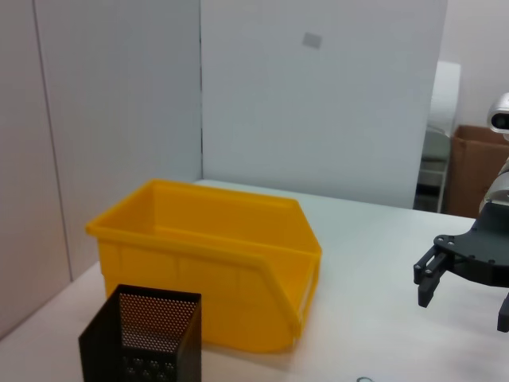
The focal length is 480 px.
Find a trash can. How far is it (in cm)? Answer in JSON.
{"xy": [207, 270], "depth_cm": 46.1}
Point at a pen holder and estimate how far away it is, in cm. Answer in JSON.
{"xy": [143, 334], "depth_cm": 41.6}
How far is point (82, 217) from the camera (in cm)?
61.1
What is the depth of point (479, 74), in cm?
272.6
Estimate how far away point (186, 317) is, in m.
0.404
